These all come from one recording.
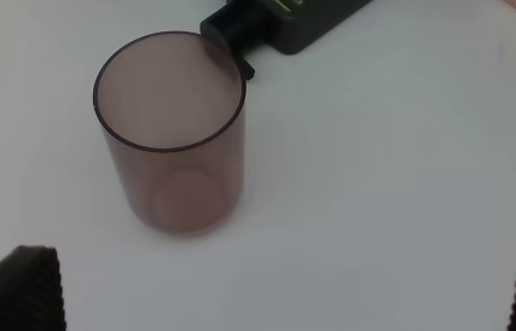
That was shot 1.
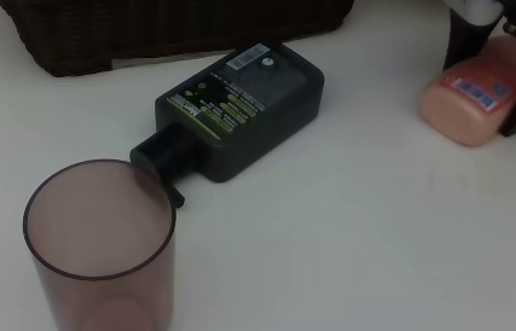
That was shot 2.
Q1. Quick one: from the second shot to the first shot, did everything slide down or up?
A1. up

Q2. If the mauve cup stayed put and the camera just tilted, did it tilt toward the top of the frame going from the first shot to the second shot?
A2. yes

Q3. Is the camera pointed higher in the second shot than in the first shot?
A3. yes

